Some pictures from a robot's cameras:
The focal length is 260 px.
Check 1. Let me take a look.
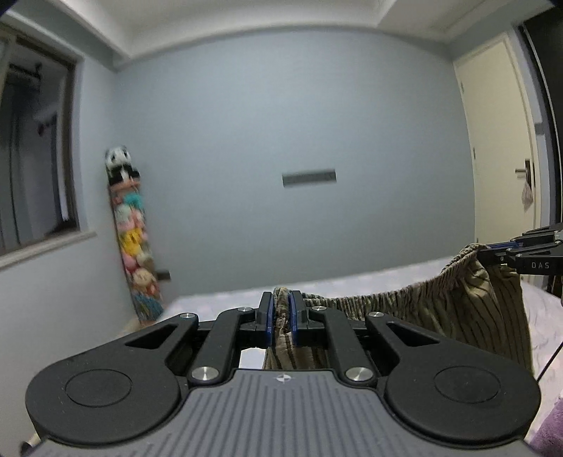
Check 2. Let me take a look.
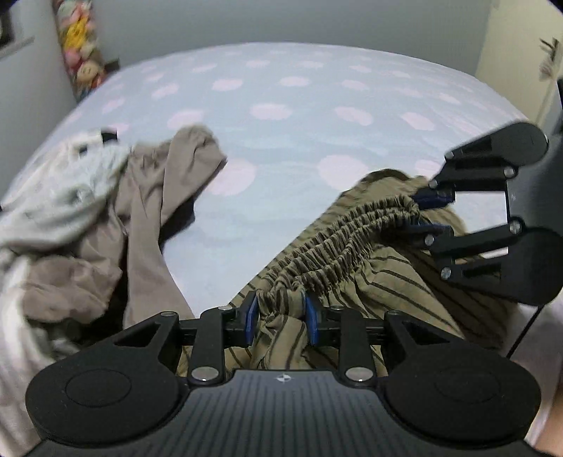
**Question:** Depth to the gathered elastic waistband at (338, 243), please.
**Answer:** I'd estimate 16 cm.

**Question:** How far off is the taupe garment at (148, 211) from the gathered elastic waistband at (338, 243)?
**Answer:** Best guess: 18 cm.

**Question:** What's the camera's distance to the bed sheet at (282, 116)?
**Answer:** The bed sheet at (282, 116) sits about 39 cm away.

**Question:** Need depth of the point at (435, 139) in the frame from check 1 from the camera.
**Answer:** 188 cm, roughly.

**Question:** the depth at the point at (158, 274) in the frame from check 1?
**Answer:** Around 192 cm.

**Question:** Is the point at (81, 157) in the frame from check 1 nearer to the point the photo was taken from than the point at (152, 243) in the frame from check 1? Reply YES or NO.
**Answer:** YES

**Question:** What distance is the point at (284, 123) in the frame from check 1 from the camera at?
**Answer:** The depth is 180 cm.

